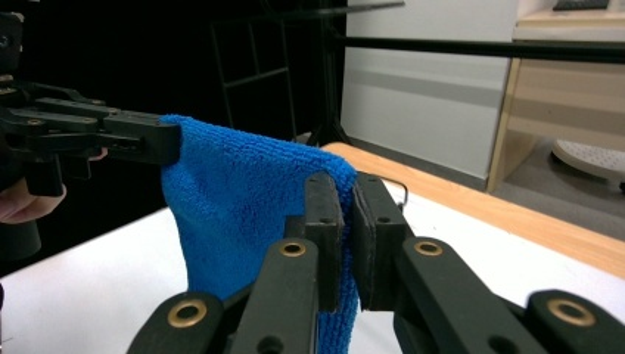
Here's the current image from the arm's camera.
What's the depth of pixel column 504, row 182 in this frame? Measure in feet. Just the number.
5.1
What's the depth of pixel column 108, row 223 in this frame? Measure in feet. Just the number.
4.4
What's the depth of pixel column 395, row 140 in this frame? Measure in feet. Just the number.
5.7
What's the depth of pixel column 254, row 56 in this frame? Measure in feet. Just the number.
4.6
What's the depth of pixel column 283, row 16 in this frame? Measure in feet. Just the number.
4.6
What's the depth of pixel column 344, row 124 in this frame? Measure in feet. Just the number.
6.5
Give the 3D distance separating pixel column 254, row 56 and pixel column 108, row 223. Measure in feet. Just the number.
3.1
